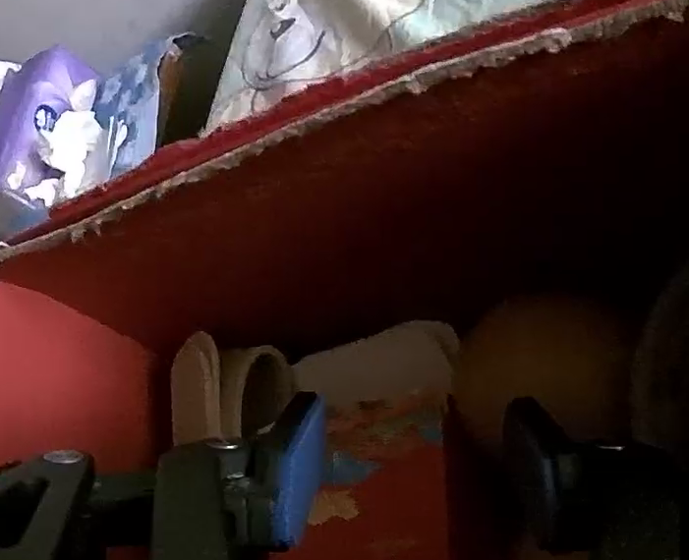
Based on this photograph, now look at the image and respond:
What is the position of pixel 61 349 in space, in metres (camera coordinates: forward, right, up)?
(0.273, -0.111, -0.028)

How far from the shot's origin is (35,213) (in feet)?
1.843

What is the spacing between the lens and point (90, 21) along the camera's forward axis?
69.1 cm

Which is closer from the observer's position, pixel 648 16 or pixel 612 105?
pixel 648 16

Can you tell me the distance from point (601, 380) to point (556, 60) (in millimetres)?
85

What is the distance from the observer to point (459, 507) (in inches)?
7.49

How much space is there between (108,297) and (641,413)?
0.614 ft

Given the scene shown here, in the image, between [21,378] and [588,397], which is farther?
[21,378]

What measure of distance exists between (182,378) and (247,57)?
26.3 centimetres

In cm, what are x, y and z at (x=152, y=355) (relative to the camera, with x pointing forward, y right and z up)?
(31.0, -8.3, -3.3)

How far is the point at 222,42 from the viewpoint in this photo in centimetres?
69.8

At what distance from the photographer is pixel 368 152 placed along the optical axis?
160 millimetres

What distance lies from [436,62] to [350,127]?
0.081ft

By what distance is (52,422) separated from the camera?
26.4 cm

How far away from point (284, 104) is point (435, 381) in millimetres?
107

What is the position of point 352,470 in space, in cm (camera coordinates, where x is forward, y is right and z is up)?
(21.5, 0.2, -5.7)

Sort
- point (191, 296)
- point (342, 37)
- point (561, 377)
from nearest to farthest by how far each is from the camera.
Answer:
1. point (561, 377)
2. point (191, 296)
3. point (342, 37)

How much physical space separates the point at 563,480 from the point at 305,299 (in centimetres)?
15.1

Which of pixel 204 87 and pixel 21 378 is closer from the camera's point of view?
pixel 21 378

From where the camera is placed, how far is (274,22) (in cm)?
46.0

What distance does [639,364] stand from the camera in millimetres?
158

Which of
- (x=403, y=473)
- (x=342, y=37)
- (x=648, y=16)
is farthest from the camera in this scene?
(x=342, y=37)

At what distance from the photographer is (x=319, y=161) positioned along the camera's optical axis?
16.5cm
